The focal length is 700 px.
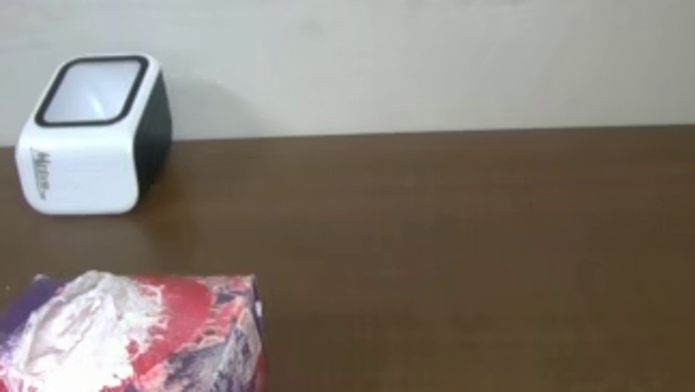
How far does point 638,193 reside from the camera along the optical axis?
0.50 metres

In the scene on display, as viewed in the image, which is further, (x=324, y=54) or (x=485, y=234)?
(x=324, y=54)

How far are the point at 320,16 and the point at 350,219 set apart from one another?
19.3 centimetres

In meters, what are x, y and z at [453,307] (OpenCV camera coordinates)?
(0.062, 0.064, 0.398)

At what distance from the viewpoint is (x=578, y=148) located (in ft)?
1.88

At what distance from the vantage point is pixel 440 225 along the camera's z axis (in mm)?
481

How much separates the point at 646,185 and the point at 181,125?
1.337 ft

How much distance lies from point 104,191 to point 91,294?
8.52 inches

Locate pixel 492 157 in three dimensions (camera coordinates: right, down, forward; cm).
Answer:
(12.1, -3.2, 57.3)

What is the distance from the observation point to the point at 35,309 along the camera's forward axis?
32.2cm

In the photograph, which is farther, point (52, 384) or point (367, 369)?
point (367, 369)

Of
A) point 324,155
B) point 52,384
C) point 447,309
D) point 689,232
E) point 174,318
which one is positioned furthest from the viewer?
point 324,155

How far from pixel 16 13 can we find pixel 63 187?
7.58 inches

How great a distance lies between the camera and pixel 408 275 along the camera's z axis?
43.1 centimetres

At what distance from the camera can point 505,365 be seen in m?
0.35

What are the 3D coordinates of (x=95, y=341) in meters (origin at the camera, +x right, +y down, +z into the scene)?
(-0.105, 0.061, 0.296)

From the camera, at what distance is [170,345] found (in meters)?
0.30

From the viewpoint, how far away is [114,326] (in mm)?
304

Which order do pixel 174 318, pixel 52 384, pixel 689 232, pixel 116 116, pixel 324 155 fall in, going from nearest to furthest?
pixel 52 384, pixel 174 318, pixel 689 232, pixel 116 116, pixel 324 155

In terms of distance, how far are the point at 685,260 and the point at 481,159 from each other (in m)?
0.19

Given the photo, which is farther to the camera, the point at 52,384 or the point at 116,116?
the point at 116,116

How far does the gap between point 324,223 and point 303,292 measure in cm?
8.3

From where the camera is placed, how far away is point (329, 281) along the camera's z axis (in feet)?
1.42
